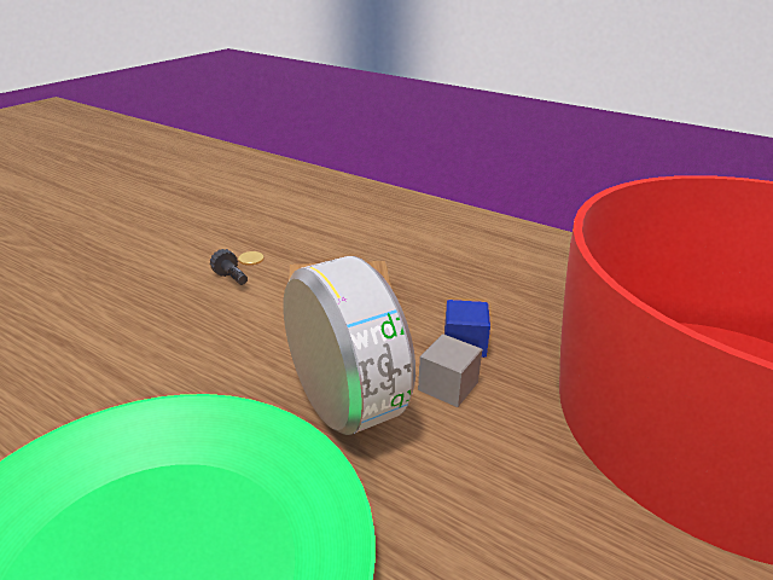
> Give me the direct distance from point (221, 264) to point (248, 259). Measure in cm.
3.0
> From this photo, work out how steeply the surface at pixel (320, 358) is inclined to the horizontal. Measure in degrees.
90
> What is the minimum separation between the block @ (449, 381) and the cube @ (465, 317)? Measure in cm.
1.2
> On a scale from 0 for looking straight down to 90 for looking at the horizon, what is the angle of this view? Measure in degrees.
58
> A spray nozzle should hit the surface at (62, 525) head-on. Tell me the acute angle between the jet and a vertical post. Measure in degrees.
0
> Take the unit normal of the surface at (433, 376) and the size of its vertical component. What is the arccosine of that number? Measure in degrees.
90
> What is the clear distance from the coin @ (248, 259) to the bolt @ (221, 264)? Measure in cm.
0.9
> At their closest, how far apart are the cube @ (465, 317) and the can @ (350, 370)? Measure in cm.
5.5
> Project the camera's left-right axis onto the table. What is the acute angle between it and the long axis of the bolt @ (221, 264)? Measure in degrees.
52
